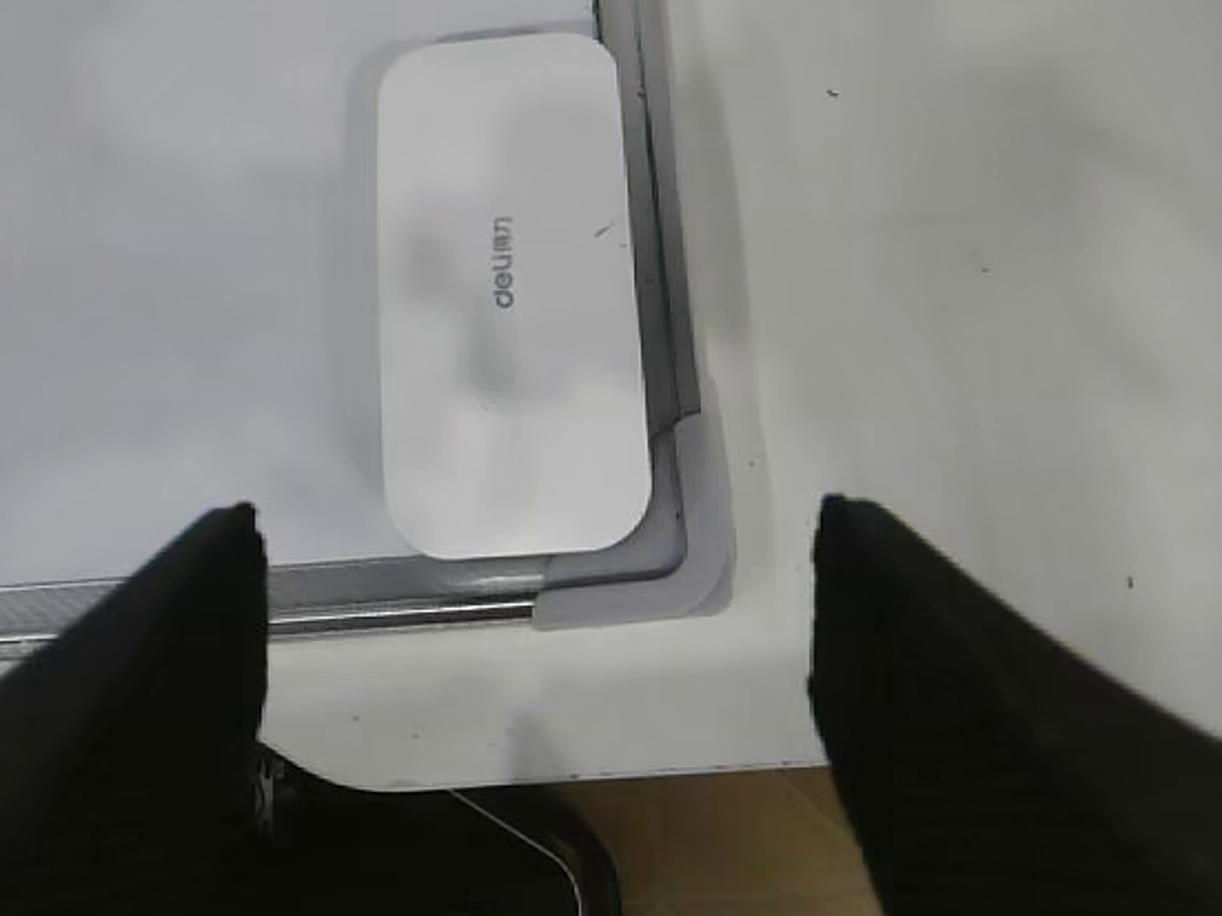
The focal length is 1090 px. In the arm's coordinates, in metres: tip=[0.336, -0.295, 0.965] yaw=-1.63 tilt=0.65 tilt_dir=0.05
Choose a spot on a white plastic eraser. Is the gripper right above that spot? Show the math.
White plastic eraser: at (511, 347)
Where the gripper would land: (571, 580)
Error right in the image ≈ -0.012 m
Error up in the image ≈ 0.051 m
Image right, in the arm's axes = (cos(yaw), sin(yaw)) = (cos(-1.63), sin(-1.63)) = (-0.059, -0.998)
Image up, in the arm's axes = (-sin(yaw), cos(yaw)) = (0.998, -0.059)
Move = error right * image right + error up * image up = -0.012 * (-0.059, -0.998) + 0.051 * (0.998, -0.059) = (0.052, 0.009) m
Target = tip + move = (0.336, -0.295) + (0.052, 0.009) = (0.388, -0.286) m
Length of the move = sqrt(0.052^2 + 0.009^2) = 0.053 m
Lined up (within 0.02 m)? 0.053 >= 0.02, so no
